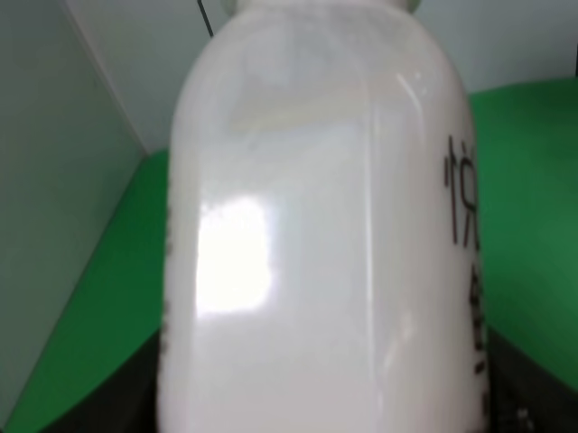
Who is nearer to the camera, the spot at (240, 411) or the spot at (28, 83)?
spot at (240, 411)
How far is the spot at (405, 181) located from the spot at (516, 66)? Measure in centimetres.
46.9
How far into the scene is the spot at (397, 219), counting from the camera? Measure in centimetres.
7.8
How long would a straight line from the spot at (240, 411) to the spot at (237, 351) be? Measure in centimetres.
0.8
What's the depth to the spot at (237, 351)? Measure in centimetres.
7.7
